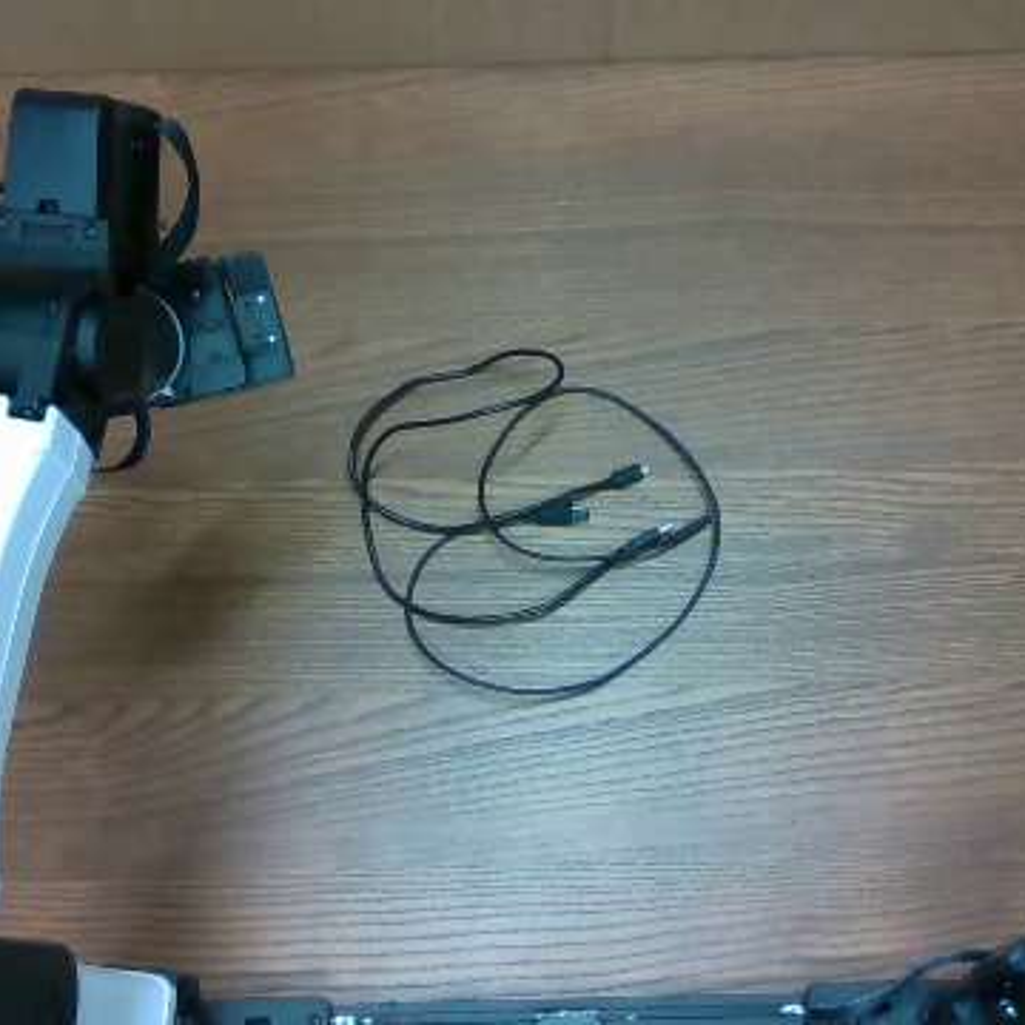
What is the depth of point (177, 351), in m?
0.620
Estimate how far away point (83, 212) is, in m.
0.516
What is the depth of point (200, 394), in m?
0.647
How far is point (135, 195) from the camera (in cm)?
54.3
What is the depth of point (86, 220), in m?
0.516
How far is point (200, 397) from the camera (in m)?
0.654
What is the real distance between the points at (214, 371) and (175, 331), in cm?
3.6
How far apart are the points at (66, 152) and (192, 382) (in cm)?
15.5
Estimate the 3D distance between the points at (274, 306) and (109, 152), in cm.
14.7
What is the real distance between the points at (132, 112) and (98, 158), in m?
0.032
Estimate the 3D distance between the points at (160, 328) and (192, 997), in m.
0.373
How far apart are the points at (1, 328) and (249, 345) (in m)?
0.211
